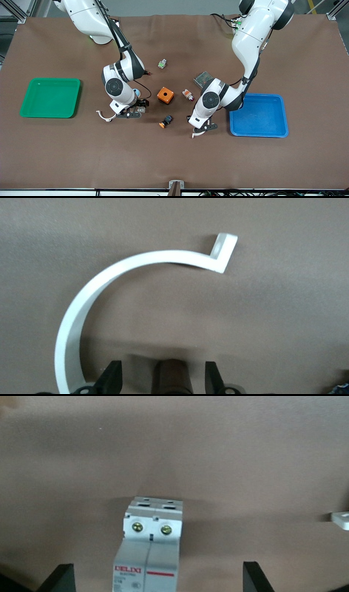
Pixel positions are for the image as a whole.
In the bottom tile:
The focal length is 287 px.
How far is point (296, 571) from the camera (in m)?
0.223
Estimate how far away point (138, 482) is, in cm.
21.2
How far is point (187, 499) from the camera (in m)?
0.213
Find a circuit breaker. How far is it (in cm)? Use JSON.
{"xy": [148, 570], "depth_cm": 15.8}
